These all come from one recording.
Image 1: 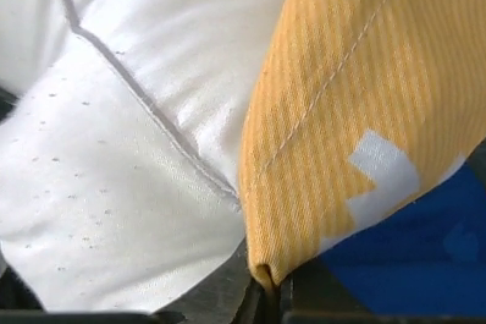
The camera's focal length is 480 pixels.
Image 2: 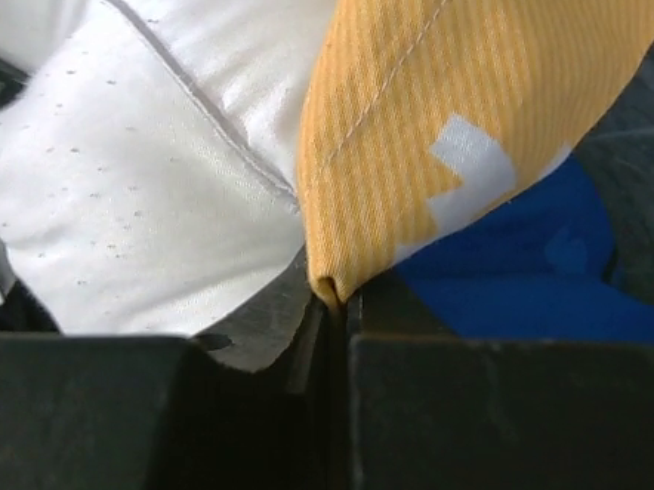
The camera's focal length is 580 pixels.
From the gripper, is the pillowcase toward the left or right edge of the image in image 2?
Right

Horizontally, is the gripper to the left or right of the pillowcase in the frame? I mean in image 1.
Left

